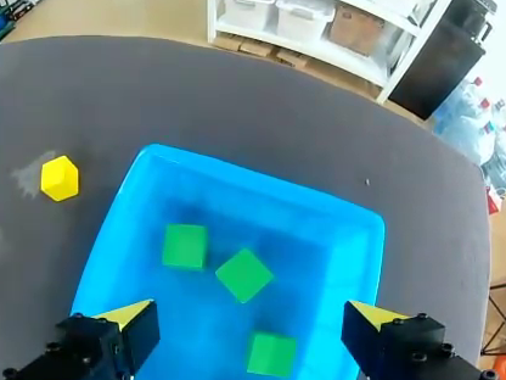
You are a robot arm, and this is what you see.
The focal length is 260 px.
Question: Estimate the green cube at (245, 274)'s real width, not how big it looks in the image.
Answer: 2.9 centimeters.

